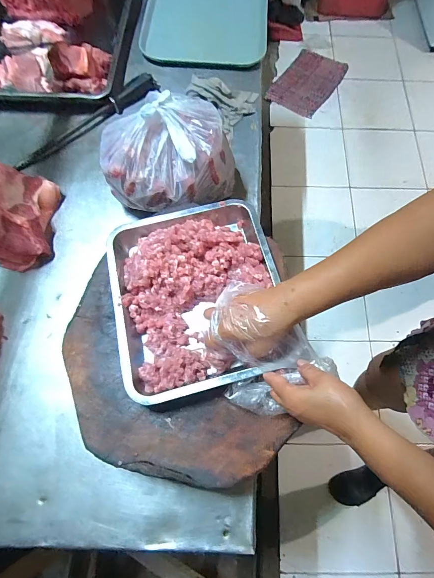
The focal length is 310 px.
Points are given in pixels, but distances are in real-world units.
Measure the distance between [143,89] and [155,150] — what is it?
37.3 centimetres

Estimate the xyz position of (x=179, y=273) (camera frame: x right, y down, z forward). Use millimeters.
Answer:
(-55, -21, 497)

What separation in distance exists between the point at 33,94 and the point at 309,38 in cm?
193.7

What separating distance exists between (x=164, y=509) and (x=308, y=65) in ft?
7.469

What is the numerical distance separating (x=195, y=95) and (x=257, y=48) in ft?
2.155

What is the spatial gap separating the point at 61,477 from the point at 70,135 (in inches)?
30.21

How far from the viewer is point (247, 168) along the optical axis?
75.7 cm

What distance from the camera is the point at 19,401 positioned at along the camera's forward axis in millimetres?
572

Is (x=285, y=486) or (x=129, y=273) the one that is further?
(x=285, y=486)

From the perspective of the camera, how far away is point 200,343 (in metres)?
0.485

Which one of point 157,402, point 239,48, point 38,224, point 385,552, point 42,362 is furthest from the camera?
point 239,48

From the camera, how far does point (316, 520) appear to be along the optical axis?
0.953 m

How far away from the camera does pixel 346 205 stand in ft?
4.809

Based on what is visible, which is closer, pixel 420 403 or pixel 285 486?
pixel 420 403

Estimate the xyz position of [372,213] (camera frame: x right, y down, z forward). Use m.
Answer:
(0.756, -0.355, 1.429)

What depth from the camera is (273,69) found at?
6.247 ft

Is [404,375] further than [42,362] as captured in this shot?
No

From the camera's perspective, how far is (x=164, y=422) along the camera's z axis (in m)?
0.438

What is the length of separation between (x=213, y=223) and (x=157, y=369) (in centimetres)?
28.0

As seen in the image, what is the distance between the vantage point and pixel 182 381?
0.431 m

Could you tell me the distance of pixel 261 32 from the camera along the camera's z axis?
3.873 ft

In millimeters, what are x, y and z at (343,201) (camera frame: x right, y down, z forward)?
(628, -416, 1481)

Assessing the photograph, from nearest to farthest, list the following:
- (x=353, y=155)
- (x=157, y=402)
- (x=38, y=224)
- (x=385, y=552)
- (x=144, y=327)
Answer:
(x=157, y=402) → (x=144, y=327) → (x=38, y=224) → (x=385, y=552) → (x=353, y=155)
